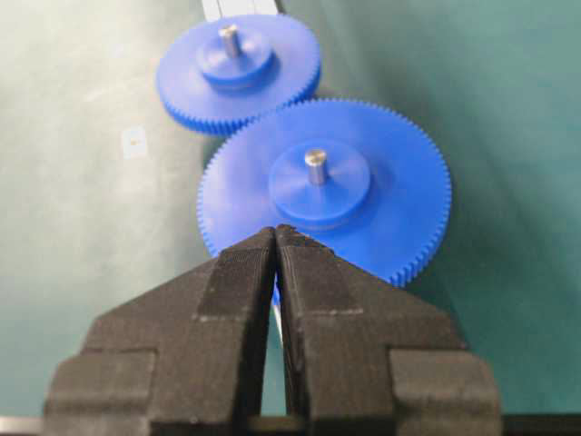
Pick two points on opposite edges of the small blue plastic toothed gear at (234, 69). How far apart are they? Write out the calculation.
Actual span ≈ 12.1 cm
Opposite edges: (163, 103), (312, 33)
Span in the image = √((312 - 163)² + (103 - 33)²) = 165 px
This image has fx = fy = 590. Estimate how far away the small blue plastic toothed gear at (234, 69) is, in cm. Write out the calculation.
Distance = focal length × actual span / span in the image = 590 × 12.1 / 165 = 43.3 cm
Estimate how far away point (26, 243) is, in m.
0.43
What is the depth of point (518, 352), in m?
0.33
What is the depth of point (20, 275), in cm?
41.1
